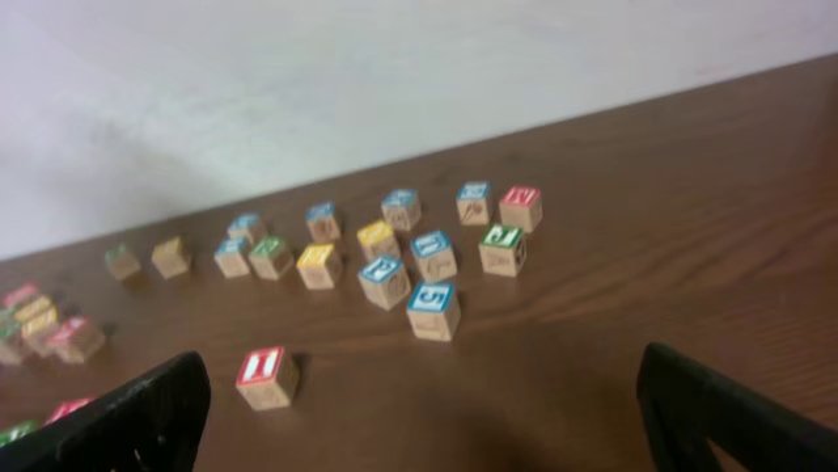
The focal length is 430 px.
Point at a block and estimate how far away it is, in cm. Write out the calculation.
Location: (269, 374)
Edges: (235, 383), (297, 374)
Span in the image = sqrt((297 - 235)^2 + (383 - 374)^2) = 63 px
Physical span: about 4.3 cm
Depth = focal length * physical span / span in the image = 430 * 4.3 / 63 = 29.3 cm
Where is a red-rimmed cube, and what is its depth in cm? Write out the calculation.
Location: (76, 340)
Edges: (61, 326), (91, 356)
Span in the image = sqrt((91 - 61)^2 + (356 - 326)^2) = 42 px
Physical span: about 3.9 cm
Depth = focal length * physical span / span in the image = 430 * 3.9 / 42 = 39.9 cm
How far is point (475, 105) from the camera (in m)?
0.58
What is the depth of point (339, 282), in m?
0.41
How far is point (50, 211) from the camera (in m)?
0.63
